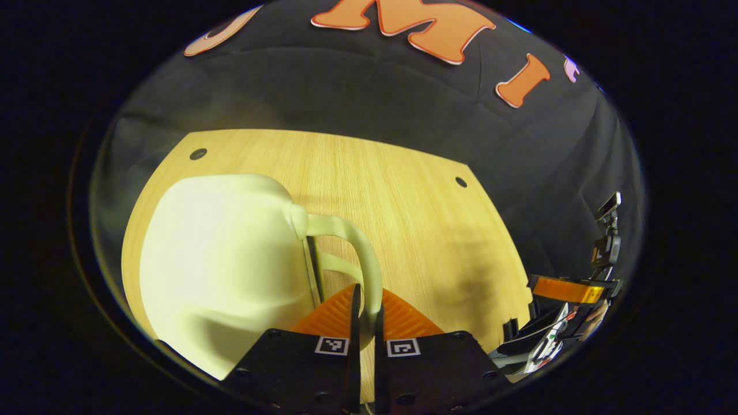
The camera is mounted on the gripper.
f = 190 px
What's the camera depth reading for the wooden table at x=403, y=190? Use cm.
Answer:
42.5 centimeters.
What's the camera depth reading for the surface at x=283, y=86? Use cm.
Answer:
33.5 centimeters.
What's the camera depth reading for the surface at x=343, y=324? Use cm.
Answer:
8.9 centimeters.
